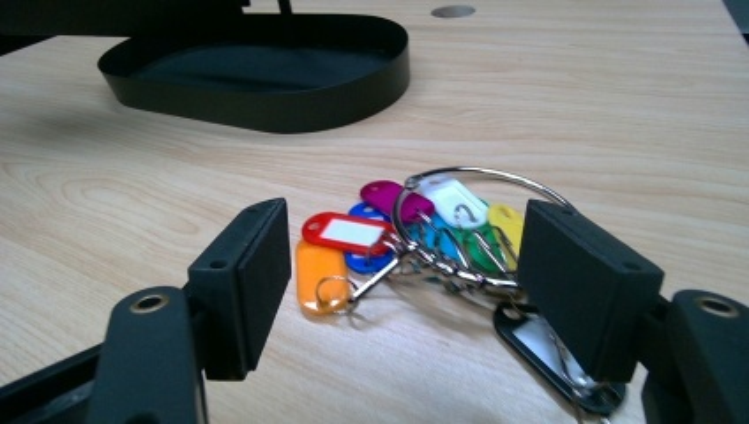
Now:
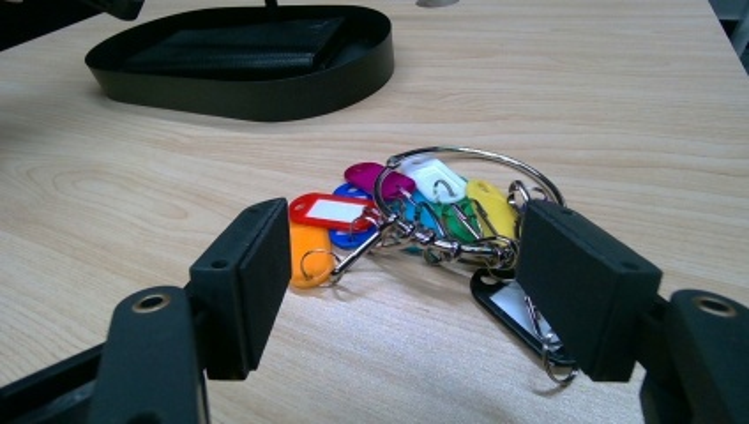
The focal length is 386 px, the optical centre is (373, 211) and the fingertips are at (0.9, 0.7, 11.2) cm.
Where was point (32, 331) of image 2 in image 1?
[37, 350]
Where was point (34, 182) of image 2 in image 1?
[43, 190]
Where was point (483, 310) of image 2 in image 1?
[506, 346]
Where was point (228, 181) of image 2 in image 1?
[241, 195]
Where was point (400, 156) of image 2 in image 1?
[419, 176]
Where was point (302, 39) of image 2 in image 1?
[317, 49]
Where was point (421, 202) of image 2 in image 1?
[441, 227]
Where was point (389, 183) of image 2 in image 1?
[408, 205]
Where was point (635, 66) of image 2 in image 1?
[658, 85]
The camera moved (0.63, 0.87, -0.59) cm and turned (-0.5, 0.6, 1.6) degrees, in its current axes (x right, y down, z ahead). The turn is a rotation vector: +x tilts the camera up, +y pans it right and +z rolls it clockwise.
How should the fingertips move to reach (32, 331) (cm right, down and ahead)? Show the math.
Same point in image 1: (37, 350)
Lens distortion: small
With the camera's turn undone = (37, 350) rotated by (0.5, -0.6, -1.6) degrees = (35, 357)
Disparity in y = 357 - 331 = 26 px
Pixels from centre = 357 - 211 = 146 px
Depth = (focal length × move down - pixels from centre × move ahead) / disparity = (386 × 0.87 - 146 × (-0.59)) / 26 = (335.82 - (-86.14)) / 26 = 421.96 / 26 = 16.2 cm
Right of the camera ≈ -14.5 cm
Down from the camera ≈ 5.1 cm
Offset = (right, down, depth) - fingertips = (-14.5, 5.1, 16.2) - (0.9, 0.7, 11.2) = (-15.4, 4.4, 5.0) cm
Is that point where the fingertips would close? no
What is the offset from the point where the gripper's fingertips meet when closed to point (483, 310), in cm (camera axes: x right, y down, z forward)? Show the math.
Same point in image 1: (506, 346)
Lens distortion: small
With the camera's turn undone = (506, 346) rotated by (0.5, -0.6, -1.6) degrees = (505, 338)
Disparity in y = 338 - 310 = 28 px
Pixels from centre = 338 - 211 = 127 px
Depth = (focal length × move down - pixels from centre × move ahead) / disparity = (386 × 0.87 - 127 × (-0.59)) / 28 = (335.82 - (-74.93)) / 28 = 410.75 / 28 = 14.7 cm
Right of the camera = (x - centre x) × depth / focal length = (483 - 373) × 14.7 / 386 = 4.2 cm
Down from the camera = (y - centre y) × depth / focal length = (310 - 211) × 14.7 / 386 = 3.8 cm
Offset = (right, down, depth) - fingertips = (4.2, 3.8, 14.7) - (0.9, 0.7, 11.2) = (3.3, 3.1, 3.5) cm
Is that point where the fingertips would close? no
